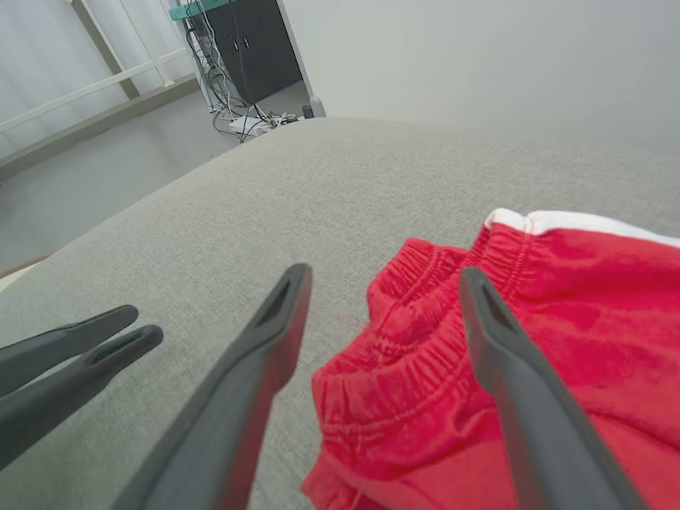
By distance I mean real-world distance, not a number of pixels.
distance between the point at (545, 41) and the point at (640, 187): 36.8cm
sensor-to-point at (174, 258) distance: 30.5cm
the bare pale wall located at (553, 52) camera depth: 48.9cm
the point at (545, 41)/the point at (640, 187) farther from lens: The point at (545, 41)
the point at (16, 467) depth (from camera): 20.4cm
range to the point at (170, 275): 28.8cm
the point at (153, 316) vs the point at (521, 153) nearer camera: The point at (153, 316)
